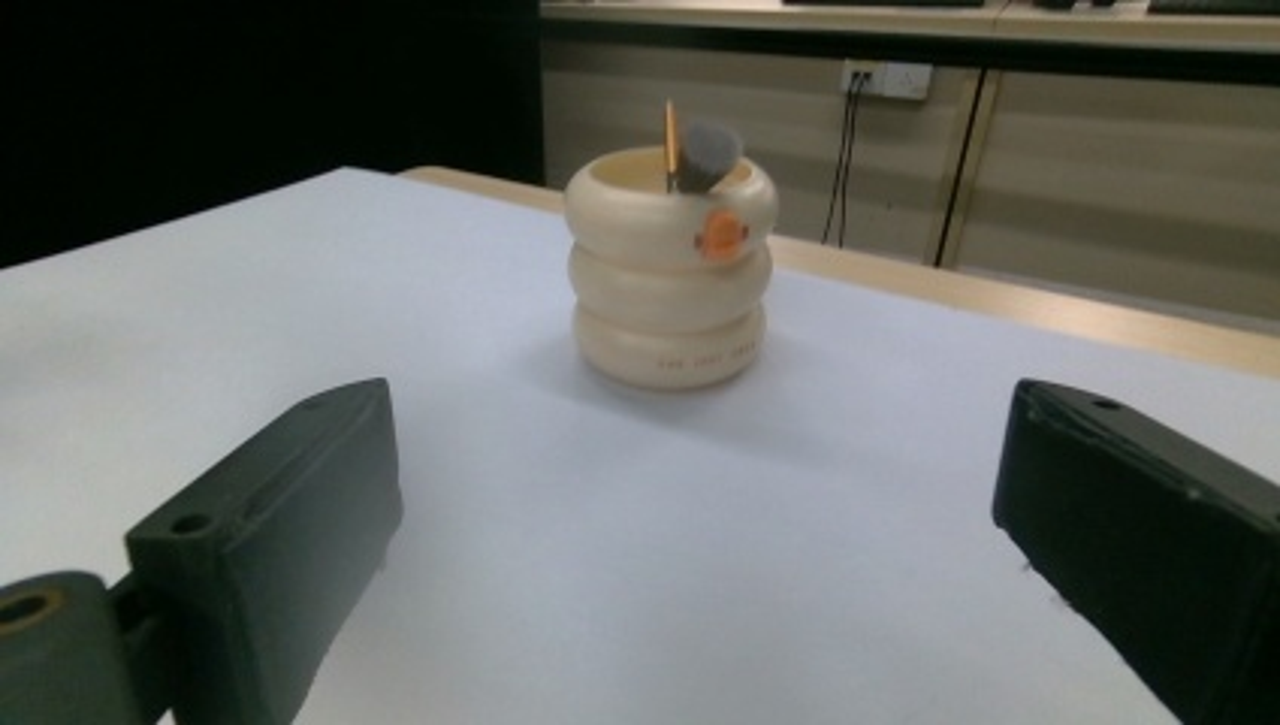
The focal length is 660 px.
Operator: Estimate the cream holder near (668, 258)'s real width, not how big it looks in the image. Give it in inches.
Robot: 3.8
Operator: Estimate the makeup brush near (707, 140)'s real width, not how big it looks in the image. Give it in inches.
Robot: 0.9
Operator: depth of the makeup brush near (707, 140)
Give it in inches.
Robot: 10.5
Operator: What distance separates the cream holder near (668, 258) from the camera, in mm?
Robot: 284
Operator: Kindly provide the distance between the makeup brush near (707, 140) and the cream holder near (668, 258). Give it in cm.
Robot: 5.1
